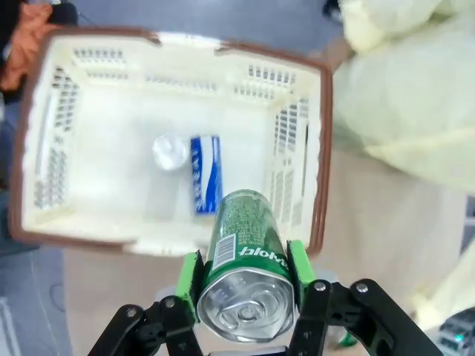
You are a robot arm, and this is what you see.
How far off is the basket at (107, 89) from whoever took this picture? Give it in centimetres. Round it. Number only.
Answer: 43
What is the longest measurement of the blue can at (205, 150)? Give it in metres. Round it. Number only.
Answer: 0.13
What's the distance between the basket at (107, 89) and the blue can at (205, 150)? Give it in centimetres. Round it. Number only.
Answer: 21
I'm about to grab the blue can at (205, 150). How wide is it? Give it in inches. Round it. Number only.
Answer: 2
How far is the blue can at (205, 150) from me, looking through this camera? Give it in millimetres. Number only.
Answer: 456
